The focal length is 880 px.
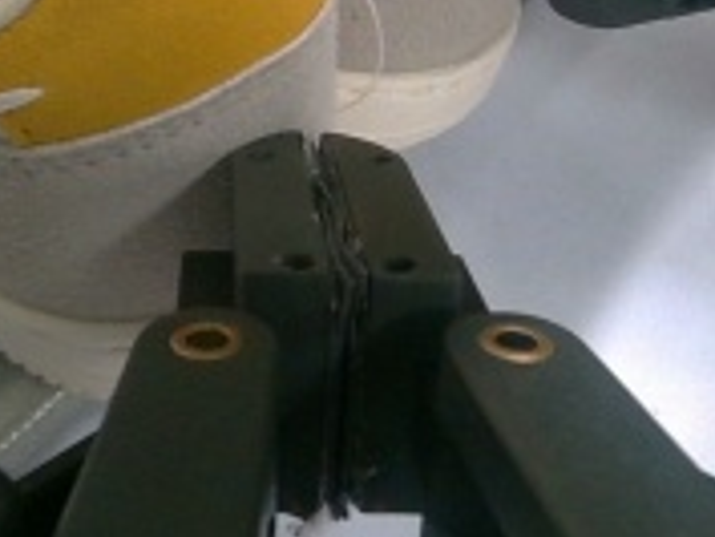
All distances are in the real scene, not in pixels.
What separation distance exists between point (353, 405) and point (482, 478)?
1.9cm

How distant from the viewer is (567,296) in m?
0.179

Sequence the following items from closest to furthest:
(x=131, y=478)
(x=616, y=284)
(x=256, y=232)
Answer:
(x=131, y=478) → (x=256, y=232) → (x=616, y=284)

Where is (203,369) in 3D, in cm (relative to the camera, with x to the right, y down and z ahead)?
(-1.3, 0.8, 7.1)

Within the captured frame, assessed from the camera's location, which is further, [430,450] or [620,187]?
[620,187]

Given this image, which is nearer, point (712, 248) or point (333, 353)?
point (333, 353)

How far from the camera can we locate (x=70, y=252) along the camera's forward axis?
94mm

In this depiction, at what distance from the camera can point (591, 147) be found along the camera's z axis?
0.662ft

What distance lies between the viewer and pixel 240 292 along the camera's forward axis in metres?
0.080

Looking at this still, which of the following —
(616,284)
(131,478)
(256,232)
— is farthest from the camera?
(616,284)

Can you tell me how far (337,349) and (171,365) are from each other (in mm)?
19

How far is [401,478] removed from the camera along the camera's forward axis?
9.0 cm

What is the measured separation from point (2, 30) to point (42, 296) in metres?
0.039

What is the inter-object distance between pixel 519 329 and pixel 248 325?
2.4 centimetres

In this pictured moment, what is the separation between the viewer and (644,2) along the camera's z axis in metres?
0.156

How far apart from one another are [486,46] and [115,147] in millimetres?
81

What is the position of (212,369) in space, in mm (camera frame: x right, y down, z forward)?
(-12, 8, 71)

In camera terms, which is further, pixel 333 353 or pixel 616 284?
pixel 616 284

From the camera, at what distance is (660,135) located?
0.211 meters

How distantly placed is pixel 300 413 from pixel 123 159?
0.112 ft

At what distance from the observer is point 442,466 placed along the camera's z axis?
84 mm

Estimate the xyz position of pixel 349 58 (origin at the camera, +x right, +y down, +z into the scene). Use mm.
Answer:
(-2, -33, 137)

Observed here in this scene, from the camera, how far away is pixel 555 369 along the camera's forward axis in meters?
0.076
